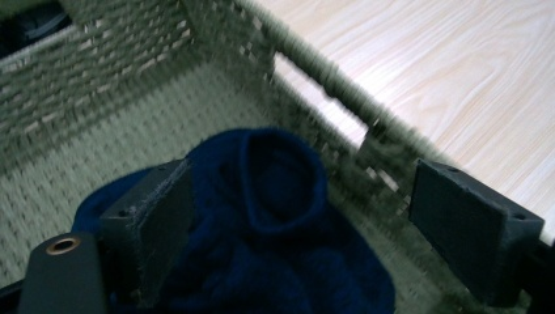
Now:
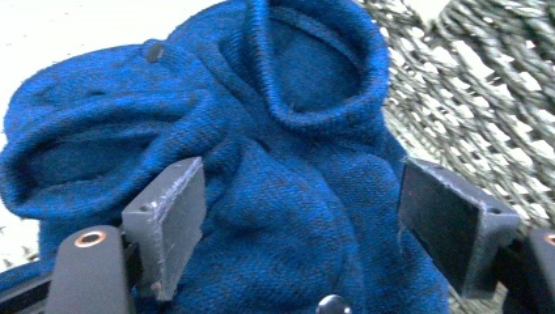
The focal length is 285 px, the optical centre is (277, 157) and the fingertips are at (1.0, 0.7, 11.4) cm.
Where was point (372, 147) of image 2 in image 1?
[325, 242]
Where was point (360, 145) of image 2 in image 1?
[316, 242]
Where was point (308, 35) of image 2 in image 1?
[280, 162]
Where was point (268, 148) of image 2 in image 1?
[252, 245]
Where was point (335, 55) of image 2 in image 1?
[299, 174]
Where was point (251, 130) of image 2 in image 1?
[241, 230]
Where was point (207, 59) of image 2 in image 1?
[212, 178]
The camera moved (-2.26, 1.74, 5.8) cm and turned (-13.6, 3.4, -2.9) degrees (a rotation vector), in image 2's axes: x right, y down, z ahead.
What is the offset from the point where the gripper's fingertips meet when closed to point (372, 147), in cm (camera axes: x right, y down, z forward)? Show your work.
In image 1: (325, 242)
Lens distortion: small
Corrected for the turn = (325, 242) rotated by (13.6, -3.4, 2.9) degrees = (304, 173)
Shift in x = 304 − 372 = -68 px
Pixels from centre = 304 − 277 = 27 px
Depth = (focal length × move right − pixels from centre × move ahead) / shift = (285 × (-2.26) − 27 × 5.8) / (-68) = (-644.1 − 156.6) / (-68) = -800.7 / (-68) = 11.8 cm
Right of the camera = (x − centre x) × depth / focal length = (372 − 277) × 11.8 / 285 = 3.9 cm
Down from the camera = (y − centre y) × depth / focal length = (147 − 157) × 11.8 / 285 = -0.4 cm
From the fingertips = (right, down, depth) − fingertips = (3.9, -0.4, 11.8) − (1.0, 0.7, 11.4) = (2.9, -1.1, 0.4) cm
Would closing now pinch that exact spot? maybe
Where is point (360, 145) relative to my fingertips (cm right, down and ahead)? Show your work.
In image 1: (316, 242)
Lens distortion: small
Corrected for the turn = (316, 242) rotated by (13.6, -3.4, 2.9) degrees = (295, 173)
Shift in x = 295 − 360 = -65 px
Pixels from centre = 295 − 277 = 18 px
Depth = (focal length × move right − pixels from centre × move ahead) / shift = (285 × (-2.26) − 18 × 5.8) / (-65) = (-644.1 − 104.4) / (-65) = -748.5 / (-65) = 11.5 cm
Right of the camera = (x − centre x) × depth / focal length = (360 − 277) × 11.5 / 285 = 3.3 cm
Down from the camera = (y − centre y) × depth / focal length = (145 − 157) × 11.5 / 285 = -0.5 cm
From the fingertips = (right, down, depth) − fingertips = (3.3, -0.5, 11.5) − (1.0, 0.7, 11.4) = (2.3, -1.2, 0.1) cm
Would closing now pinch that exact spot? maybe
